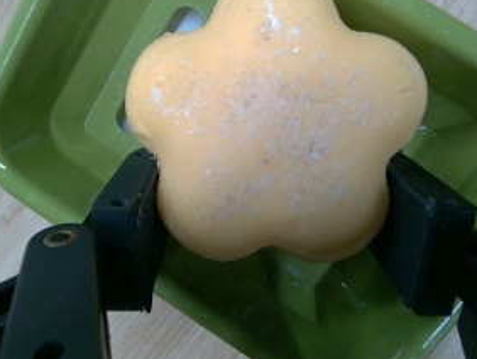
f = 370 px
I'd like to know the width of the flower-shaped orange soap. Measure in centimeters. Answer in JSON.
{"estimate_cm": 5.6}
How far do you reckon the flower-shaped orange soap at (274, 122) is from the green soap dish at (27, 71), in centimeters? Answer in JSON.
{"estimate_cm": 7.1}
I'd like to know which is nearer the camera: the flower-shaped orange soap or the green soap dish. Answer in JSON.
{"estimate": "flower-shaped orange soap"}
